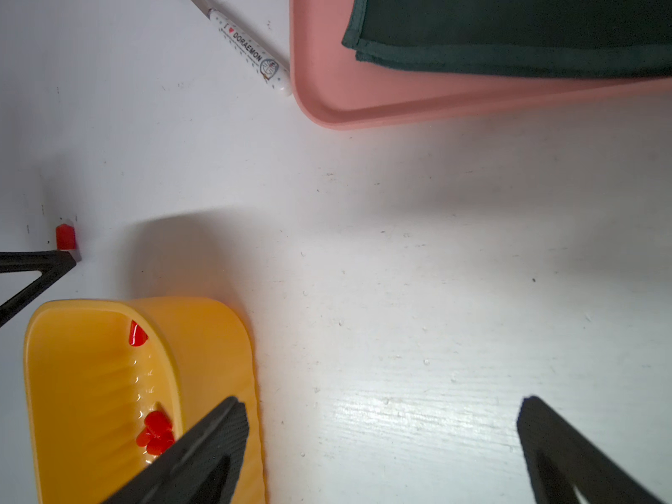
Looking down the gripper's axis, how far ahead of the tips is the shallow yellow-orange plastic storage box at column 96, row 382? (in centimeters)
9 cm.
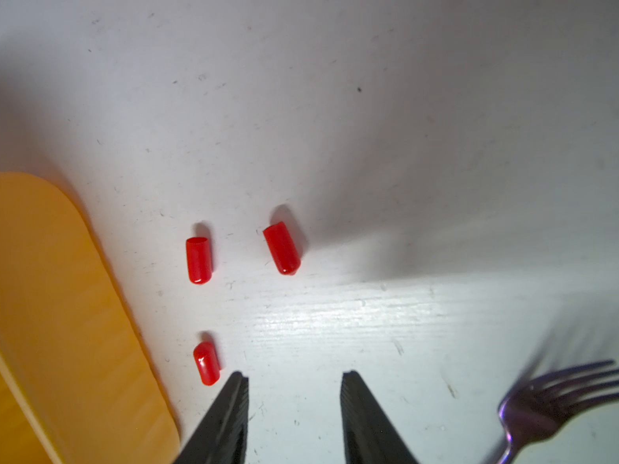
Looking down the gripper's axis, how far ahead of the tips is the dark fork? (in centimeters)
1 cm.
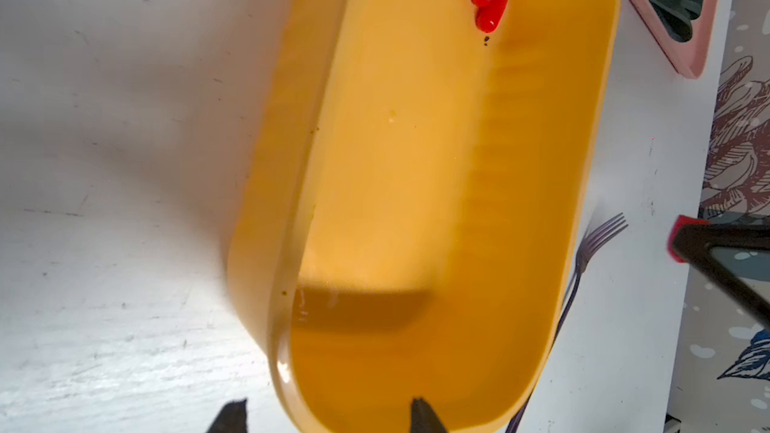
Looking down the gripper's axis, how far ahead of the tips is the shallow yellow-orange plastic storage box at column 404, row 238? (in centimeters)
12 cm.
